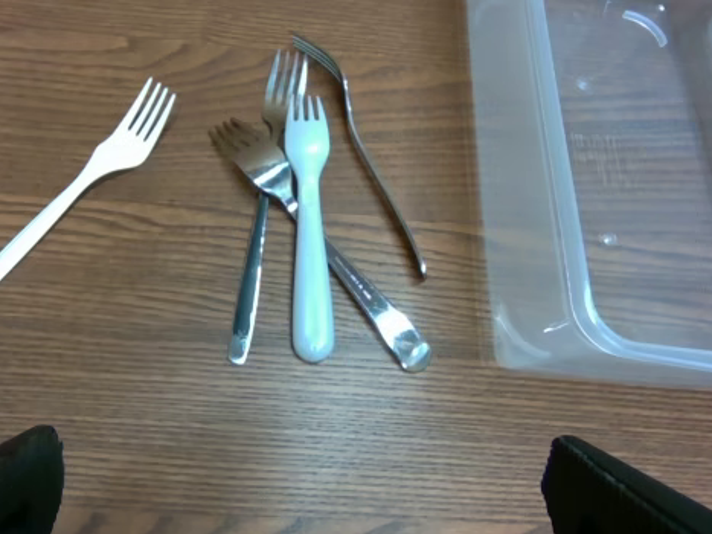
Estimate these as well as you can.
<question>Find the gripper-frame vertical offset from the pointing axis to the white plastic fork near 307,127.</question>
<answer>The TCP, moving up or down in the end effector's frame to center on the white plastic fork near 307,127, needs to go 2.3 centimeters up.</answer>
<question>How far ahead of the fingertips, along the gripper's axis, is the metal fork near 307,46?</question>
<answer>To be level with the metal fork near 307,46, the gripper must still advance 29.6 centimeters.</answer>
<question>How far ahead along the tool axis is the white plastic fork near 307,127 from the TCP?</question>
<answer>The approach-axis offset between the TCP and the white plastic fork near 307,127 is 22.3 centimeters.</answer>
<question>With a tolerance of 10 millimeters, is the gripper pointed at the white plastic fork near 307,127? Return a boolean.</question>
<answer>false</answer>
